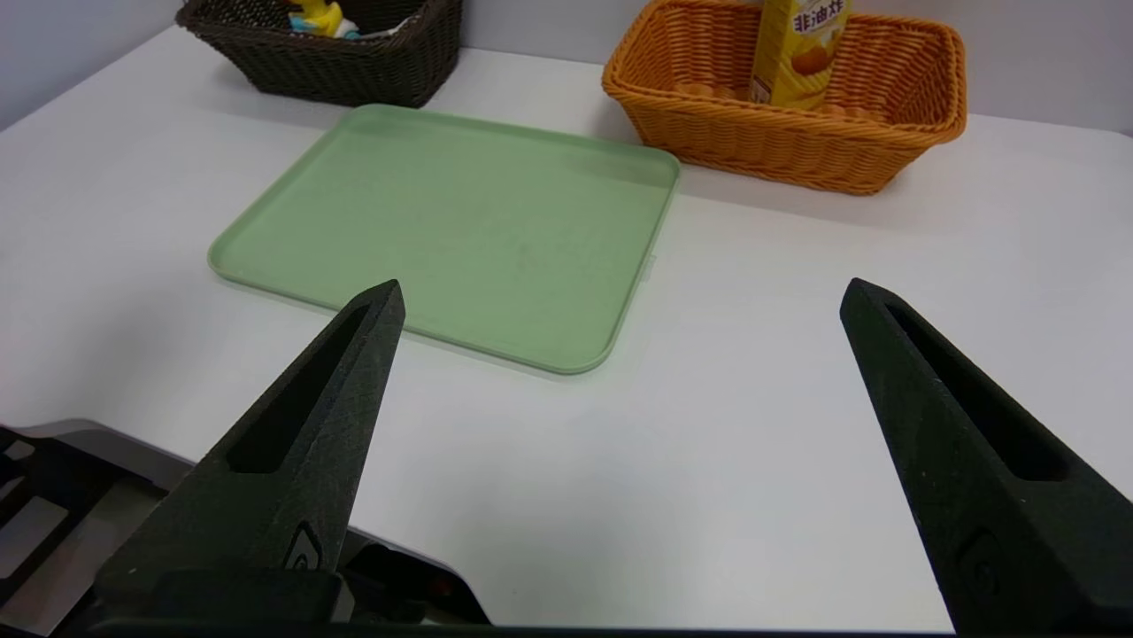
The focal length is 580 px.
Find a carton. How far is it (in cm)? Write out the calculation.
Location: (797, 48)
Edges: (756, 42), (833, 57)
Size in pixels = sqrt((833 - 756)**2 + (57 - 42)**2) = 78 px
Physical size ~ 6.6 cm
Depth = focal length * physical size / size in pixels = 580 * 6.6 / 78 = 49.1 cm
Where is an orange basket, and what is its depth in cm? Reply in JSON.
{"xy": [788, 143], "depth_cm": 48.1}
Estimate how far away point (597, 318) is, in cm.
44.6
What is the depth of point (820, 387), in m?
0.40
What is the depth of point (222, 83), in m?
0.71
